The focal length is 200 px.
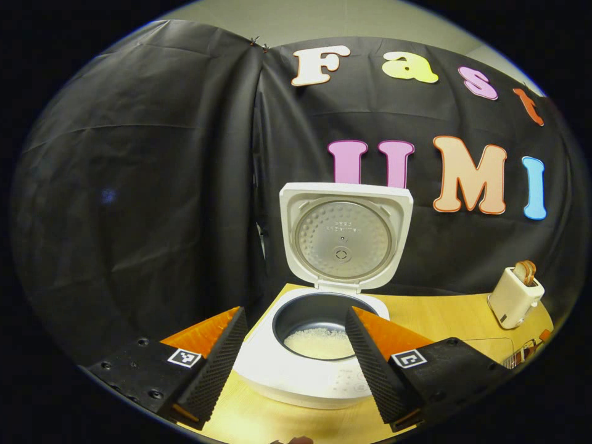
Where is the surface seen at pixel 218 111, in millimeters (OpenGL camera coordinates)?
(-262, 423, -532)

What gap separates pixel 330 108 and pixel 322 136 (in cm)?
13.7

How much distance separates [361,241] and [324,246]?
71 mm

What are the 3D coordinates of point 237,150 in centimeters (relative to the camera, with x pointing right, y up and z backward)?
(-20.5, 28.5, -63.2)

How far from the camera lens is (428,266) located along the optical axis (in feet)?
1.96

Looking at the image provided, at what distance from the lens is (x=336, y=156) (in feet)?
2.17

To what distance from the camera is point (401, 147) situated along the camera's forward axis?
0.55 metres

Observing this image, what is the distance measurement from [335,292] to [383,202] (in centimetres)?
22.7

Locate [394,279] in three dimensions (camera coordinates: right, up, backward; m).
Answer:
(0.377, -0.246, -0.659)

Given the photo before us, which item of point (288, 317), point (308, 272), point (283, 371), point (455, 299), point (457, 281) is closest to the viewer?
point (283, 371)

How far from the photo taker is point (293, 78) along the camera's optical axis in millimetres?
637

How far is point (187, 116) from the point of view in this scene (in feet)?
1.44

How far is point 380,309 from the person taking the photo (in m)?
0.31

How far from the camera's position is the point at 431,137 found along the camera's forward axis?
0.49m

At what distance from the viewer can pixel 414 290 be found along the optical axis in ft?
2.09

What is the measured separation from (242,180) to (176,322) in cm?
57.8

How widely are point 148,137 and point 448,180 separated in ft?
2.95

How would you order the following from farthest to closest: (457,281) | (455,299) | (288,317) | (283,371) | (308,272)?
1. (457,281)
2. (455,299)
3. (308,272)
4. (288,317)
5. (283,371)

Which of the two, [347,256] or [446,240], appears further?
[446,240]

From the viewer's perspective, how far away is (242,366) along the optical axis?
185 mm

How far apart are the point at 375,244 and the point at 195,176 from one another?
0.51 meters

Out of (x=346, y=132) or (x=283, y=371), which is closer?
(x=283, y=371)

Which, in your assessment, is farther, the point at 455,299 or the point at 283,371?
the point at 455,299
